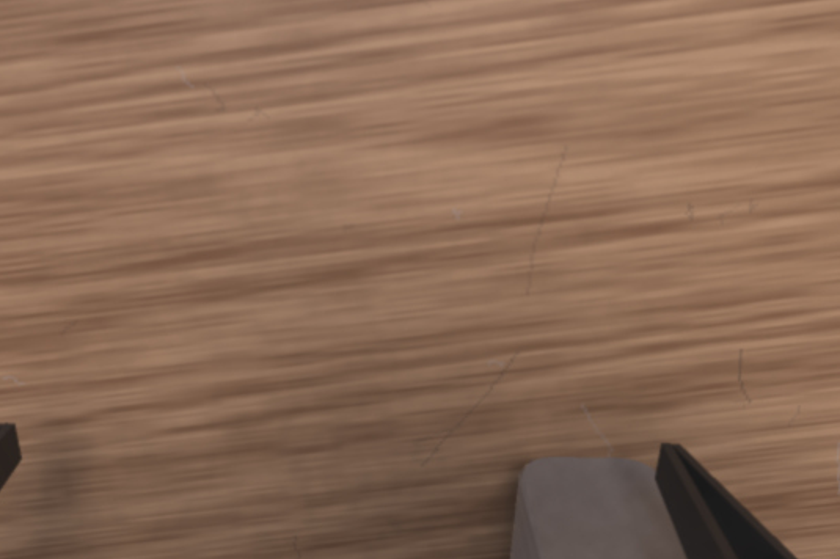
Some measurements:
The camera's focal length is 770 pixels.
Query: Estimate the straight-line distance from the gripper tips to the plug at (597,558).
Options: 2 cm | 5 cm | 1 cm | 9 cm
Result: 5 cm
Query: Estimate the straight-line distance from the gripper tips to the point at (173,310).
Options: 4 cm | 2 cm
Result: 4 cm
